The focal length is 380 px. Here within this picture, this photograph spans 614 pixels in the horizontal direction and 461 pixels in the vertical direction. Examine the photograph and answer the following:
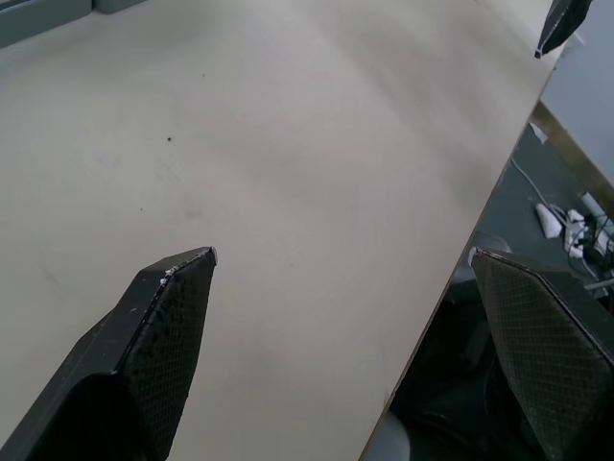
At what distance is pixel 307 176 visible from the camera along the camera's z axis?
0.608ft

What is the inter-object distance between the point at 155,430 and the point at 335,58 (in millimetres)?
229

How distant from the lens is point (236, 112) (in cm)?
17.9

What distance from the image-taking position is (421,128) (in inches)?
9.95

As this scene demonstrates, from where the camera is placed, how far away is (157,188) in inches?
5.78

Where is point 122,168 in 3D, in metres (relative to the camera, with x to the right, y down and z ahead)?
(-0.071, -0.023, 0.143)

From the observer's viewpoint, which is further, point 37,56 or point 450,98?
point 450,98

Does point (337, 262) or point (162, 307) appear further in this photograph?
point (337, 262)

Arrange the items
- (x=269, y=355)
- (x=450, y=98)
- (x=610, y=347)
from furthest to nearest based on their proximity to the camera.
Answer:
1. (x=450, y=98)
2. (x=269, y=355)
3. (x=610, y=347)

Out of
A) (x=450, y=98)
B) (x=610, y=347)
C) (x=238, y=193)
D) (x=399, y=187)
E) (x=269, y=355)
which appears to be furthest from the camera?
(x=450, y=98)

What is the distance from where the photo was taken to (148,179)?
14.6 cm

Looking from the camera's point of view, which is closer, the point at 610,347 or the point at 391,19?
the point at 610,347

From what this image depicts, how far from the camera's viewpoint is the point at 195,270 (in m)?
0.08

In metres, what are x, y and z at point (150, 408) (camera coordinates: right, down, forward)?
(-0.027, 0.030, 0.063)

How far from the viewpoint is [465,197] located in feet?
0.81

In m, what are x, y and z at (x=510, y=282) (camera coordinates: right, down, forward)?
(0.045, 0.012, 0.082)

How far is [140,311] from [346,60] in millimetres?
223

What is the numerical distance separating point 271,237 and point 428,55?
22.4cm

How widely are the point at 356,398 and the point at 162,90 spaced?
0.15 meters

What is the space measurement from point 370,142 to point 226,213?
0.10 metres

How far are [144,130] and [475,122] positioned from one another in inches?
9.64

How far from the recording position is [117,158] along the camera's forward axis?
14.4 centimetres

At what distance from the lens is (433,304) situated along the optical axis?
0.644 feet
